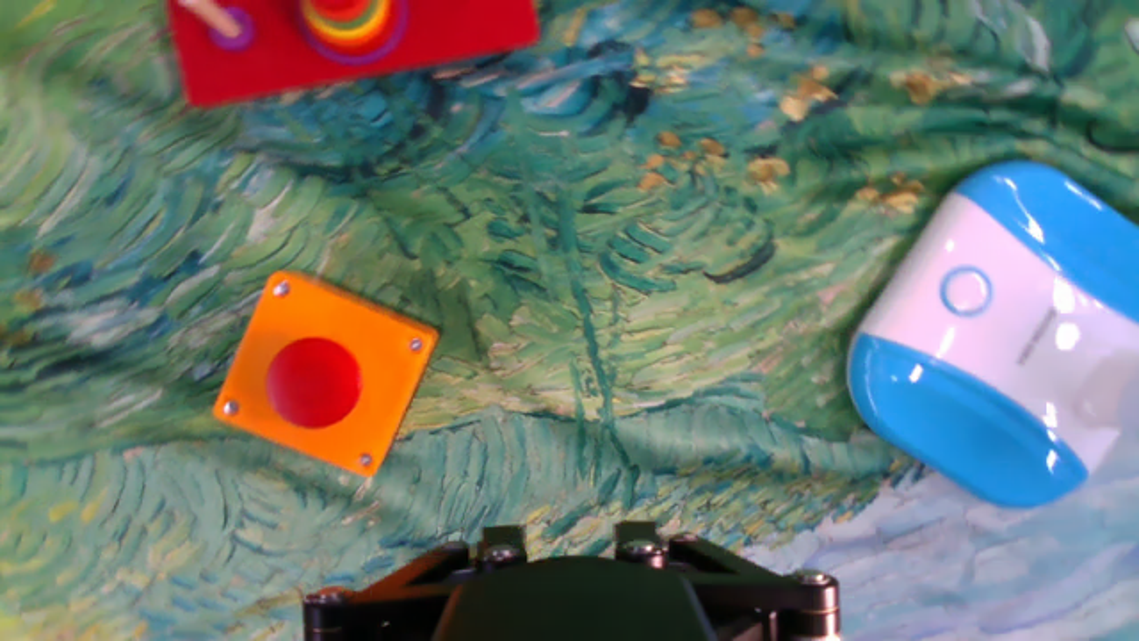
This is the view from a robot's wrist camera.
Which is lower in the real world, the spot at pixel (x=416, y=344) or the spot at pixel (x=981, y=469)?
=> The spot at pixel (x=981, y=469).
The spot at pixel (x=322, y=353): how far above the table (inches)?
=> 3.2 inches.
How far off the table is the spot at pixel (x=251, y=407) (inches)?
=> 2.4 inches.
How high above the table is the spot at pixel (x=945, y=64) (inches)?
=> 0.0 inches.
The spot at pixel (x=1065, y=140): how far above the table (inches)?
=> 0.0 inches.
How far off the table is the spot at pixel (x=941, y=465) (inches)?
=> 0.8 inches.
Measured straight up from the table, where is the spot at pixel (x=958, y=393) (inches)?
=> 1.1 inches.
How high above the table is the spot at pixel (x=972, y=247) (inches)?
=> 1.0 inches.
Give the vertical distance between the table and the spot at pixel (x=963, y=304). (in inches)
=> 1.1 inches.
